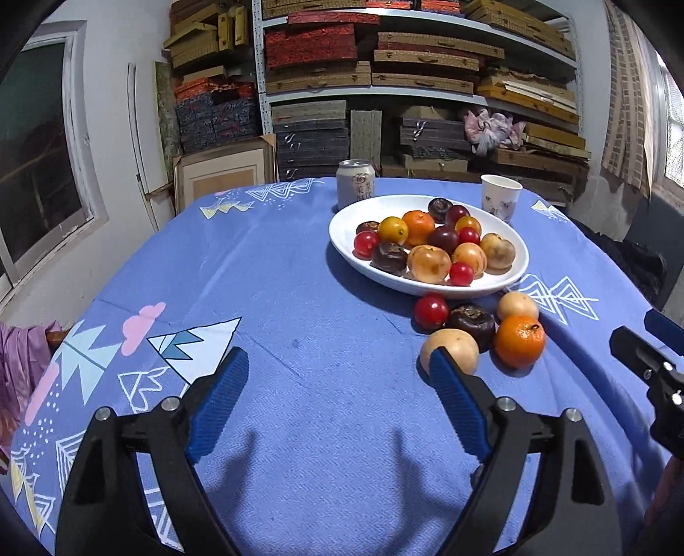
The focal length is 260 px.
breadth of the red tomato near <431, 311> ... 3.1 centimeters
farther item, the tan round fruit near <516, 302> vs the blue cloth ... The tan round fruit
